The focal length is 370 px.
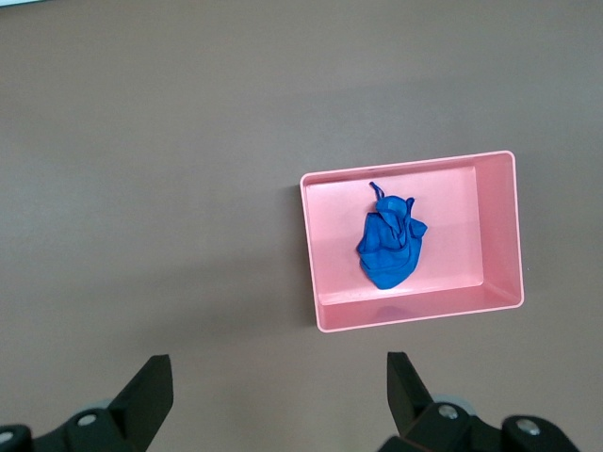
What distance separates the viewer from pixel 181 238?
642 millimetres

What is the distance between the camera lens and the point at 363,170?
57.5cm

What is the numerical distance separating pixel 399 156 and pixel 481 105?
6.66 inches

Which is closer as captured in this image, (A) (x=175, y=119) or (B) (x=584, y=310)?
(A) (x=175, y=119)

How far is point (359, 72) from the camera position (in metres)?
0.621

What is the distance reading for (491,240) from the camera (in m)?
0.630

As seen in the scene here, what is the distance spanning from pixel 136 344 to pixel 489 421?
680 millimetres

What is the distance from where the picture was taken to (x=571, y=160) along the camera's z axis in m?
0.645

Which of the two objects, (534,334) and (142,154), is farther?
(534,334)

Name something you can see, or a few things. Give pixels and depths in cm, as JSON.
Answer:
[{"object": "pink bin", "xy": [504, 231], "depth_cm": 59.6}]

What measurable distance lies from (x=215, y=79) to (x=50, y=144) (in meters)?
0.305

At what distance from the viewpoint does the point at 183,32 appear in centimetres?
60.8

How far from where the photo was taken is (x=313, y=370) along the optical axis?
2.205ft

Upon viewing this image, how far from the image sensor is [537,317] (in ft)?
2.206

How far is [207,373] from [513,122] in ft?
2.325

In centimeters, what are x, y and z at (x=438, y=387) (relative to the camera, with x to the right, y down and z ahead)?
(25.4, 30.1, 68.1)

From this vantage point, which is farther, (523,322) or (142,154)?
(523,322)

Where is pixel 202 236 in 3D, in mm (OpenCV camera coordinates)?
(-179, 17, 642)
